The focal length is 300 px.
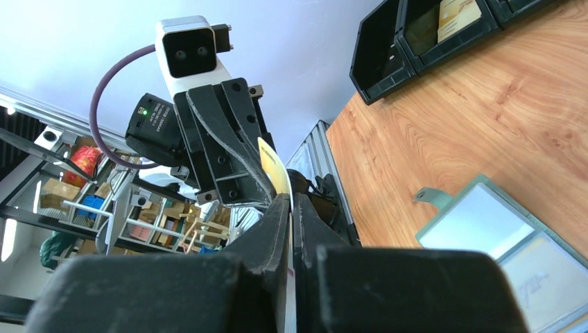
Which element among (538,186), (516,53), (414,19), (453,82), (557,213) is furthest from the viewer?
(414,19)

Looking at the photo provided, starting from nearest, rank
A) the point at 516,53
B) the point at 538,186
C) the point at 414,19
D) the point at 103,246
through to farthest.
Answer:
the point at 538,186, the point at 516,53, the point at 414,19, the point at 103,246

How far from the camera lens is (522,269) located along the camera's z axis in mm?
258

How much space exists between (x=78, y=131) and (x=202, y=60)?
650 mm

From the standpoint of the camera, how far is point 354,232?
49.6 cm

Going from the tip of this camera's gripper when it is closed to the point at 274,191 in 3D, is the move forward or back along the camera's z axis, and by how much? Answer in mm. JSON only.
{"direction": "forward", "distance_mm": 36}

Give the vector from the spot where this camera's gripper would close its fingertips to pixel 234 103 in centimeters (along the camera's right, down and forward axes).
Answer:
(-4.0, -6.7, 9.0)

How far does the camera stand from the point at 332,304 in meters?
0.031

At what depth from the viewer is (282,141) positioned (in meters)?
0.825

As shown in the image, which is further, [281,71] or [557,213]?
[281,71]

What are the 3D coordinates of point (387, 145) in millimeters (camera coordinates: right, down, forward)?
(165, -33, 508)

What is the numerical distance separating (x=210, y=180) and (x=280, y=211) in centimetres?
16.0

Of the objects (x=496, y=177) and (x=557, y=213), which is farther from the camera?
(x=496, y=177)

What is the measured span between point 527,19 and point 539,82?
10.1 cm

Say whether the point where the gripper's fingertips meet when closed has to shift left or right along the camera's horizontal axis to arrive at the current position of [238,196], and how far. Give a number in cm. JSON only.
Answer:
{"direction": "left", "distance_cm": 3.7}

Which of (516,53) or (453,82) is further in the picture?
(453,82)

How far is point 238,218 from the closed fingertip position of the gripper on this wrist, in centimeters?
98.8

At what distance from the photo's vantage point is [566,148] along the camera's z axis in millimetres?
274

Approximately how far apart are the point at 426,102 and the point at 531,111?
16.0 centimetres

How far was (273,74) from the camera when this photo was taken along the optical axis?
0.706m

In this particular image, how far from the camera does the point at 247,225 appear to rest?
975mm

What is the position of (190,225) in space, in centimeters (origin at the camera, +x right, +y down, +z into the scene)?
(-130.8, 78.2, 386.2)

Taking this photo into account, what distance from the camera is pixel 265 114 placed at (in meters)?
0.774

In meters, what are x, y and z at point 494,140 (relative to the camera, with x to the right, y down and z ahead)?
(0.235, -0.028, 0.340)

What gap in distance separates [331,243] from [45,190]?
4.366 metres

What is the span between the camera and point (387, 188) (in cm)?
46.7

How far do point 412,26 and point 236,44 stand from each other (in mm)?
370
